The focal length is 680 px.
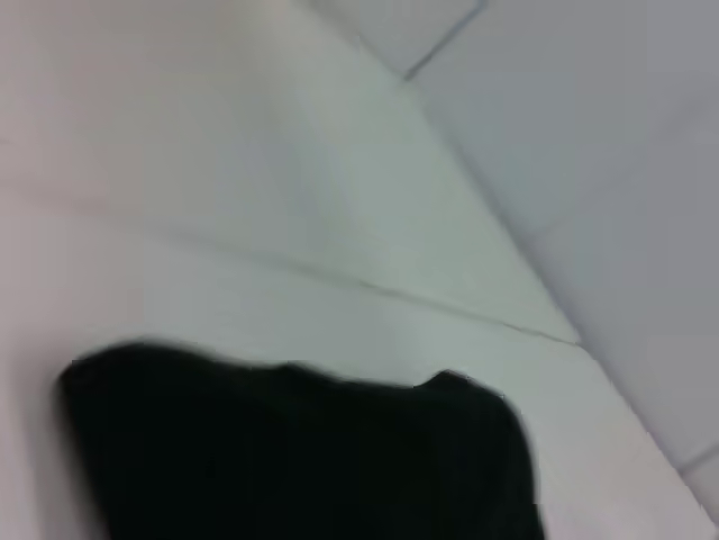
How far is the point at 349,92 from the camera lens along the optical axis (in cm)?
75.0

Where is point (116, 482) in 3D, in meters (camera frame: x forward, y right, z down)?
(0.244, -0.083, 0.074)

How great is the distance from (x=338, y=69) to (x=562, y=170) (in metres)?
0.356

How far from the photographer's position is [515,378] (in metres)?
0.614

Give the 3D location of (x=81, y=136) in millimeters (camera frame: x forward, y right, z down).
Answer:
(360, -141, -71)

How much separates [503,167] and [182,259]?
0.716 meters

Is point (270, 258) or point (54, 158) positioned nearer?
point (54, 158)

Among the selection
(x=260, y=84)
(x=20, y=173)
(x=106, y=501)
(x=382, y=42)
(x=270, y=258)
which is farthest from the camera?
(x=382, y=42)

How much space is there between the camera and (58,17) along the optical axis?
0.404 m

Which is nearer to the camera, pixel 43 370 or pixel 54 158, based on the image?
pixel 43 370

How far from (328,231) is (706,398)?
1.777ft

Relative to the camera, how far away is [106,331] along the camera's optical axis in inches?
11.69

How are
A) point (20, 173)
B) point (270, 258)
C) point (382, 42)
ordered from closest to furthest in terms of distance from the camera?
point (20, 173) → point (270, 258) → point (382, 42)

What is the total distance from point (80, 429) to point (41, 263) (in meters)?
0.080

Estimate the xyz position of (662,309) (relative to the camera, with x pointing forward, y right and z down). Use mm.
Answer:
(838, 377, 44)

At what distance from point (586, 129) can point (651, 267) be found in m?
0.206

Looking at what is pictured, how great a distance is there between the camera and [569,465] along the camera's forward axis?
22.89 inches

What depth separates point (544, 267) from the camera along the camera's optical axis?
93.2 centimetres

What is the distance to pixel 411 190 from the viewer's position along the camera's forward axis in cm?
71.6

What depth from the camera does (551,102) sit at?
961 mm

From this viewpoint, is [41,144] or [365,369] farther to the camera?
[365,369]

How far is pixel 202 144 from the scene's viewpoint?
447 millimetres

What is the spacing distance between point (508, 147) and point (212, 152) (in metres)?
0.635
